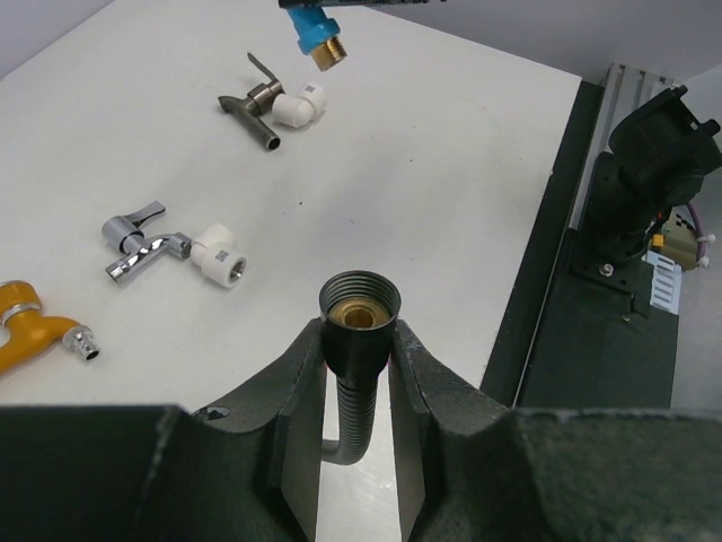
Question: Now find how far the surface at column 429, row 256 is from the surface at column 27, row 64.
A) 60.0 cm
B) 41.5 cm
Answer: A) 60.0 cm

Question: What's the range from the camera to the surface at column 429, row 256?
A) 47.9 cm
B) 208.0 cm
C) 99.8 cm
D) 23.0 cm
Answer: A) 47.9 cm

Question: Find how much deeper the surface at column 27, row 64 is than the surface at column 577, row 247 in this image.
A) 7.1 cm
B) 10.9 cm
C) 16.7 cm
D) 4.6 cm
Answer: B) 10.9 cm

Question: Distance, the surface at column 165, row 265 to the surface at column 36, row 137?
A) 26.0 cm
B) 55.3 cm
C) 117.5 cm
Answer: A) 26.0 cm

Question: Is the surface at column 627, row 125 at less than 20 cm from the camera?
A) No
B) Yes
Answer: A) No

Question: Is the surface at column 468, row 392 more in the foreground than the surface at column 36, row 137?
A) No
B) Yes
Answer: B) Yes

